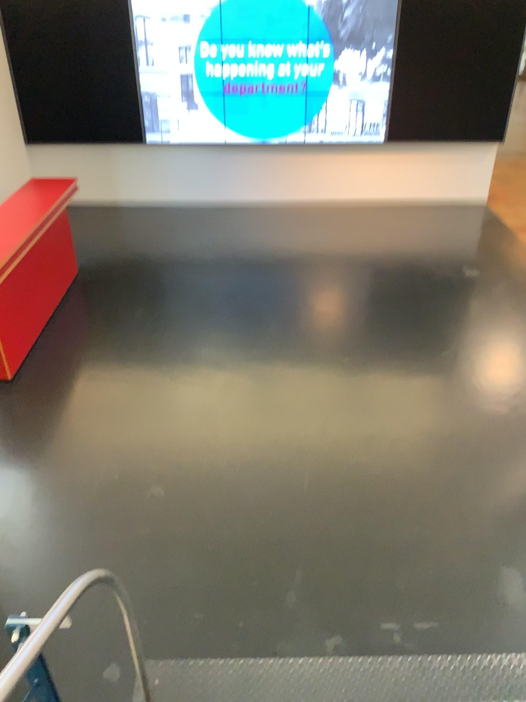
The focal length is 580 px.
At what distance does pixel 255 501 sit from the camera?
3.59 meters

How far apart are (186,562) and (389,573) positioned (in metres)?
1.10

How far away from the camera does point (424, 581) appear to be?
3.11 m

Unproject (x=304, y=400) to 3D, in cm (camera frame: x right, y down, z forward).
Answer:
(32, 44, 448)

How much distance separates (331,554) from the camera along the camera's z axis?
326 cm

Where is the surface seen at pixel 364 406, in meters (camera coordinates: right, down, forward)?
(0.78, 0.47, 4.41)

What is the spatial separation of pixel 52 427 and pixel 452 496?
275cm

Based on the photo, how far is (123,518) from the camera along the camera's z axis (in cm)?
346

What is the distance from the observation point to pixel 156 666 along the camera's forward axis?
254 centimetres

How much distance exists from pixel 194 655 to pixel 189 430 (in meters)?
1.73

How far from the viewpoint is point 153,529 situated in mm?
3395

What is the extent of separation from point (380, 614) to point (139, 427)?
207cm

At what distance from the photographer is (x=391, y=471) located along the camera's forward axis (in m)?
3.80

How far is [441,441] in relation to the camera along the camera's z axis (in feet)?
13.3

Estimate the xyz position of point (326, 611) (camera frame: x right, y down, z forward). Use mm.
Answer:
(324, 1354, 2945)

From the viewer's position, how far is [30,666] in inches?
61.1

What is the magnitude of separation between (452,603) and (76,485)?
2298 mm

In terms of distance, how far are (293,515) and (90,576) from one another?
6.41ft
